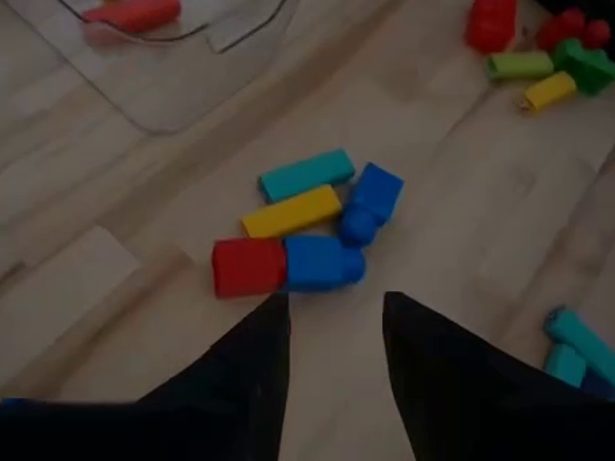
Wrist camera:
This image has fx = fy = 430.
camera distance difference the surface at (338, 68) vs the surface at (309, 246): 109 mm
depth of the surface at (403, 147): 386 mm
the surface at (44, 103) camera depth: 314 mm
the surface at (127, 326) observed depth: 273 mm
camera range to the surface at (387, 143): 382 mm
